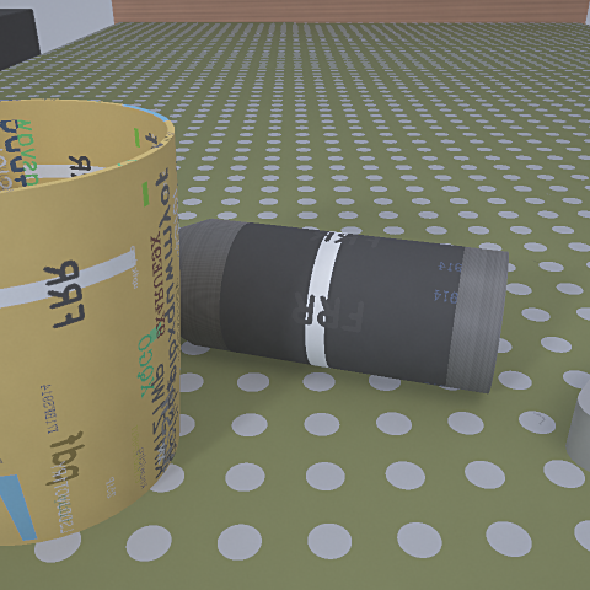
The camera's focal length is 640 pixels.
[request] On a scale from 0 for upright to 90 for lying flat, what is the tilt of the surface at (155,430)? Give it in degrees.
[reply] 5
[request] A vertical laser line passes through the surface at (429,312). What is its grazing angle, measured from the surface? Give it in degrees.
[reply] 29
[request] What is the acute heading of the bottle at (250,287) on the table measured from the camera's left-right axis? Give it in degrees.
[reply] 17
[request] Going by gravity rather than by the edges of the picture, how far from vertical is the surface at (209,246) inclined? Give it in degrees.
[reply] 60
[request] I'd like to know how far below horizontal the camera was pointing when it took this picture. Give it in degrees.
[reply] 28
